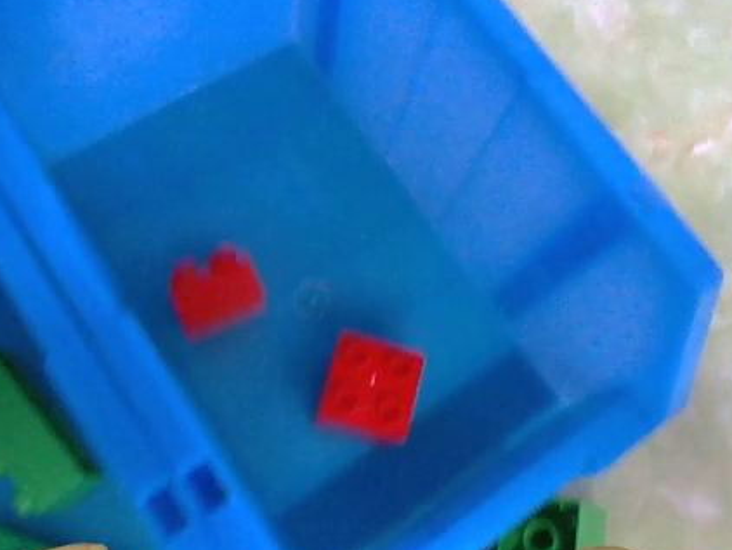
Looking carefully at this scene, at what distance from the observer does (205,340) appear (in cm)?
27.4

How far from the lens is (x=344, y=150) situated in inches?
12.21

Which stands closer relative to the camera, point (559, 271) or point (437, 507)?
point (559, 271)

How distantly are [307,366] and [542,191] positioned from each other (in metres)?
0.115

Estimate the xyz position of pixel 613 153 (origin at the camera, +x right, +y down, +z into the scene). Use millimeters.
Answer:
(70, -34, 200)

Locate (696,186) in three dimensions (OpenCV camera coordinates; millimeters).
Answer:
(158, -42, 336)

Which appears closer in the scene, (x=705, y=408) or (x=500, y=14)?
(x=500, y=14)

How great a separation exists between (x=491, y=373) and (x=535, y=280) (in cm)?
5.1

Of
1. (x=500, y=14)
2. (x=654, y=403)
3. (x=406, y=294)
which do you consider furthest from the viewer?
(x=406, y=294)

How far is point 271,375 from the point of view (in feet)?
0.900

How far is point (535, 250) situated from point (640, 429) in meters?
0.071

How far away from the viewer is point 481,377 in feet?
0.940

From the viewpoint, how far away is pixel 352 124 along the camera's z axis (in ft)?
1.032

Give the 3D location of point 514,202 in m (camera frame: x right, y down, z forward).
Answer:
(0.052, -0.025, 0.244)

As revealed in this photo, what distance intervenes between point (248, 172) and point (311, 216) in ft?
0.110

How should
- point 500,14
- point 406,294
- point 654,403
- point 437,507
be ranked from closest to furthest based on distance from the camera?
point 500,14 → point 654,403 → point 437,507 → point 406,294

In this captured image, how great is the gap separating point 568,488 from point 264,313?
0.477 ft

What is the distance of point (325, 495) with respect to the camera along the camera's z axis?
0.262 meters

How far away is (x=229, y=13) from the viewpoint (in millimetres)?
278

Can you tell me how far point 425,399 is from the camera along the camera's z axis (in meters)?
0.280

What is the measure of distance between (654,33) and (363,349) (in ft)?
0.794

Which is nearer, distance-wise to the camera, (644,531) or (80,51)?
(80,51)

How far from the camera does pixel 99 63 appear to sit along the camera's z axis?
253 millimetres
